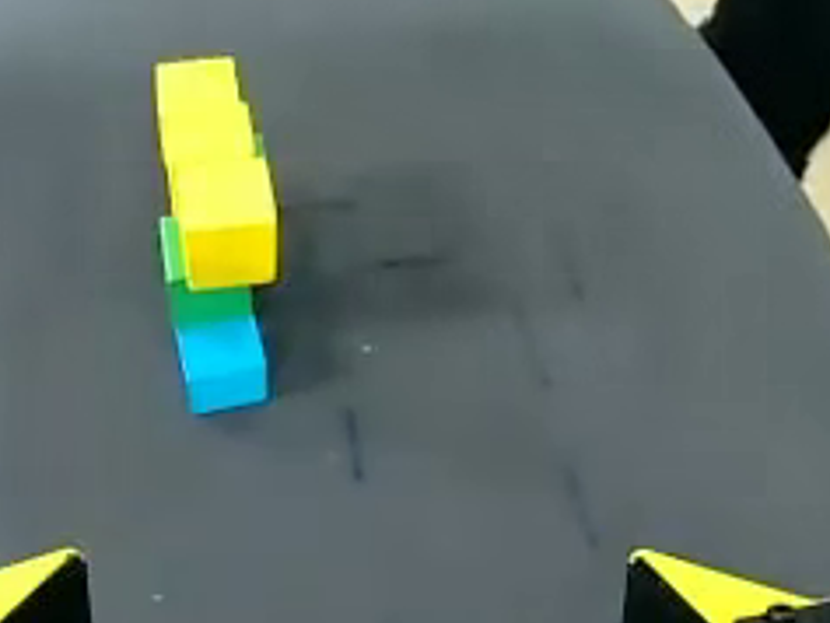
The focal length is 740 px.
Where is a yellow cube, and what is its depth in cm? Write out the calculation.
Location: (225, 197)
Opposite edges: (222, 163), (231, 285)
Apparent size = sqrt((231 - 222)**2 + (285 - 163)**2) = 122 px
Actual size ~ 4.0 cm
Depth = focal length * actual size / apparent size = 740 * 4.0 / 122 = 24.3 cm
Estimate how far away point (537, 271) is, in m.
0.342
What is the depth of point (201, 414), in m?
0.282
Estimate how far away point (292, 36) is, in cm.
43.6
